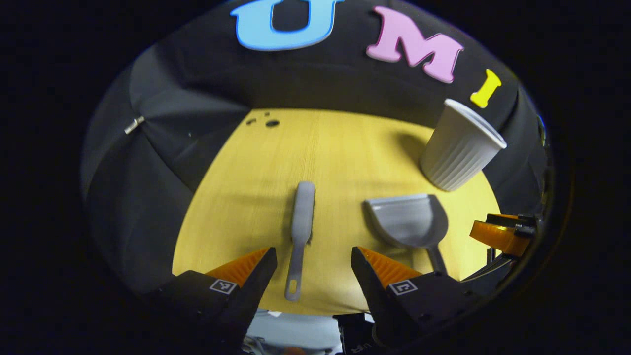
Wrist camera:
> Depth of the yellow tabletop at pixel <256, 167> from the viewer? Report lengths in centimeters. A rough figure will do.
42 centimeters.
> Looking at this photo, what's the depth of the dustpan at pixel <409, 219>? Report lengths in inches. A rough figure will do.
12 inches.
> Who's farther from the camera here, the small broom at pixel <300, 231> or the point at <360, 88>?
The point at <360, 88>.
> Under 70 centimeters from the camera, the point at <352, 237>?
Yes.
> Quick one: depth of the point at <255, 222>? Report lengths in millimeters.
323 millimeters.
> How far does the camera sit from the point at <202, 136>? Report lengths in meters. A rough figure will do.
0.53 meters.
